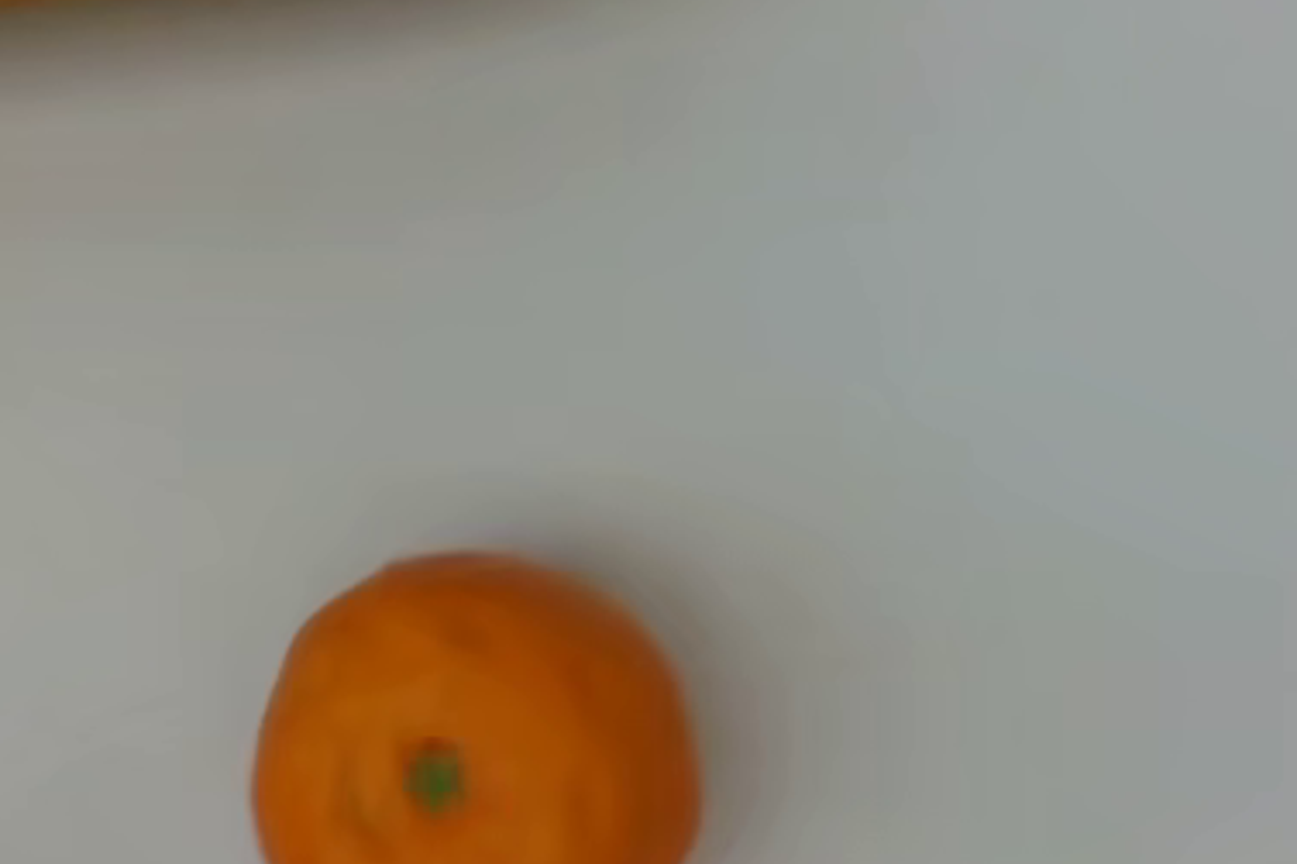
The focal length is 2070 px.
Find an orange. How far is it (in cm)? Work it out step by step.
Pixel: (473, 755)
Edge pixels: (271, 711), (685, 849)
Size in the image = sqrt((685 - 271)^2 + (849 - 711)^2) = 436 px
Real size ≈ 6.9 cm
Depth = focal length * real size / size in the image = 2070 * 6.9 / 436 = 32.8 cm
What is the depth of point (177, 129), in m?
0.390
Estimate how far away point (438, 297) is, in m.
0.379
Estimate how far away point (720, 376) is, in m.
0.371
